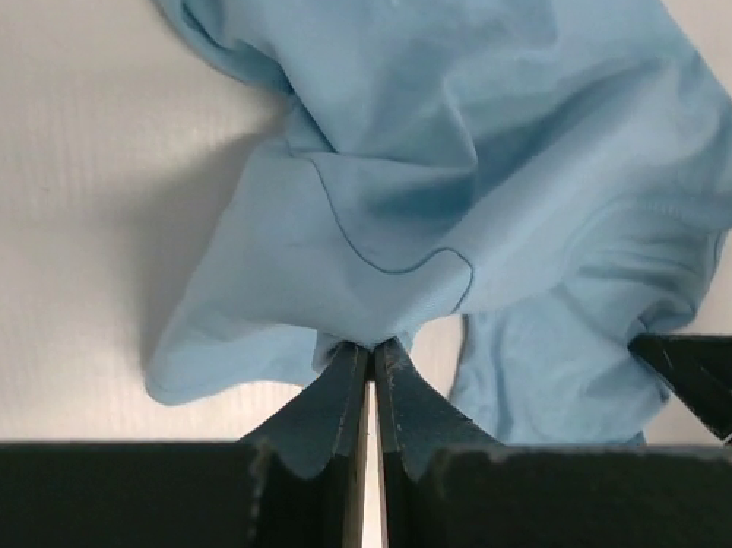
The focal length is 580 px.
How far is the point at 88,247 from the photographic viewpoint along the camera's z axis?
0.753ft

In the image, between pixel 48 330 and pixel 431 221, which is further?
pixel 431 221

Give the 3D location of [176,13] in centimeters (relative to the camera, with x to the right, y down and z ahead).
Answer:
(-7.2, -9.9, 21.9)

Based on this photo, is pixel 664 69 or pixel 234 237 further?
pixel 664 69

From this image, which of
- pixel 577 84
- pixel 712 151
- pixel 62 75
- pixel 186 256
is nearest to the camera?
pixel 62 75

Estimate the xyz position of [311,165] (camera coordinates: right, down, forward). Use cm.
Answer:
(-2.3, -4.6, 24.6)

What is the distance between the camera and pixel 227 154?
0.806ft

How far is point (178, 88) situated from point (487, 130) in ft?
0.476

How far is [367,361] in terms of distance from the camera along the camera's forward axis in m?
0.122

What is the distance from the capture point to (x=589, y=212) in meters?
0.303

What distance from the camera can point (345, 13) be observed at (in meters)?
0.244

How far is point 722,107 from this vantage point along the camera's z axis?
1.096 feet

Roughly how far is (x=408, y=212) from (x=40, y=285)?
15.6 centimetres

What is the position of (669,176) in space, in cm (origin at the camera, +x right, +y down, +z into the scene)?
(17.7, -5.7, 32.8)

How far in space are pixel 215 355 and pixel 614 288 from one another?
0.246 meters

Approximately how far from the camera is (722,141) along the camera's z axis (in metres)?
0.337

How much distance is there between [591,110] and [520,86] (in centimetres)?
4.1

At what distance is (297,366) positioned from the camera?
273mm

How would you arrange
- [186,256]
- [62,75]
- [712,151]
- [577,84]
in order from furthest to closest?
[712,151] > [577,84] > [186,256] > [62,75]

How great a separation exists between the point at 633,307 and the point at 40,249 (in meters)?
0.332

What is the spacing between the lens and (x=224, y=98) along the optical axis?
241 millimetres

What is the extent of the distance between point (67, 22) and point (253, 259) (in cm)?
11.0
